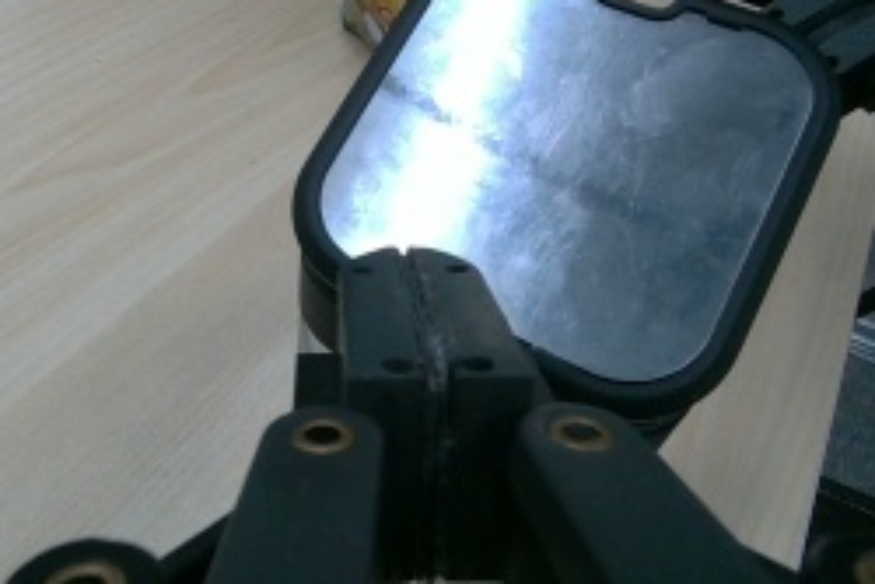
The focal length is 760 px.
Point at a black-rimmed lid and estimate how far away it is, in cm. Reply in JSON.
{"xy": [568, 166], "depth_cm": 13.0}
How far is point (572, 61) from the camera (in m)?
0.136
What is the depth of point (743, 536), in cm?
19.5
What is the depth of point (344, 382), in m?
0.078
